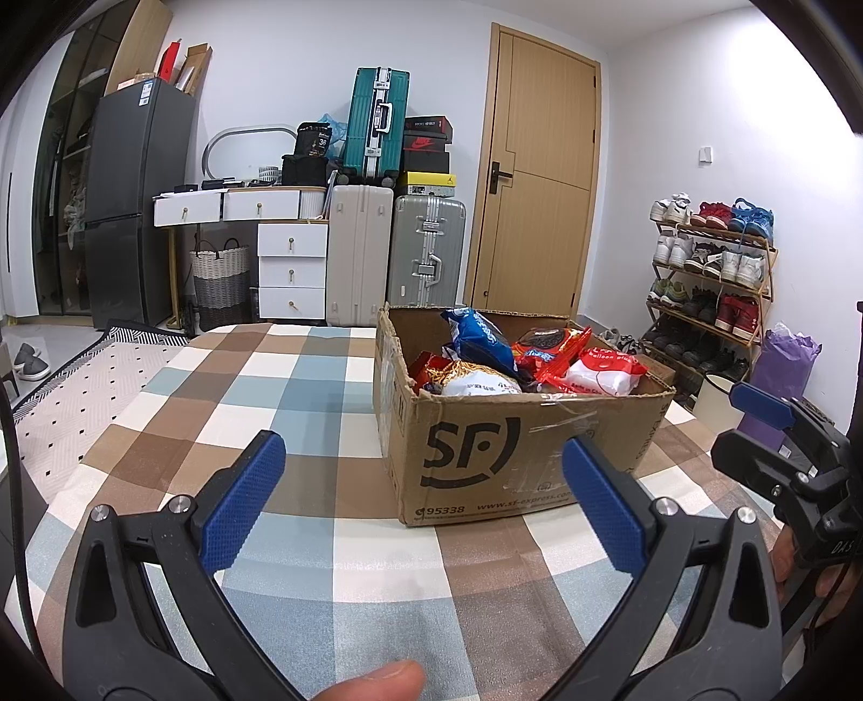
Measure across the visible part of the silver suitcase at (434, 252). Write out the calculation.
True size ≈ 35.1 cm
Opposite edges: (390, 249), (462, 255)
Size in the image = √((462 − 390)² + (255 − 249)²) = 72 px
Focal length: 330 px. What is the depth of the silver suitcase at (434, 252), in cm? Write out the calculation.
Distance = focal length × true size / size in the image = 330 × 35.1 / 72 = 160.9 cm
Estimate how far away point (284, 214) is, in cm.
141.3
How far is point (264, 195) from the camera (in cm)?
135.3
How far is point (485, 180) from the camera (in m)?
1.991
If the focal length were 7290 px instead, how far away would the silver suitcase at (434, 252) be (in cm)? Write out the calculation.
Distance = focal length × true size / size in the image = 7290 × 35.1 / 72 = 3553.9 cm
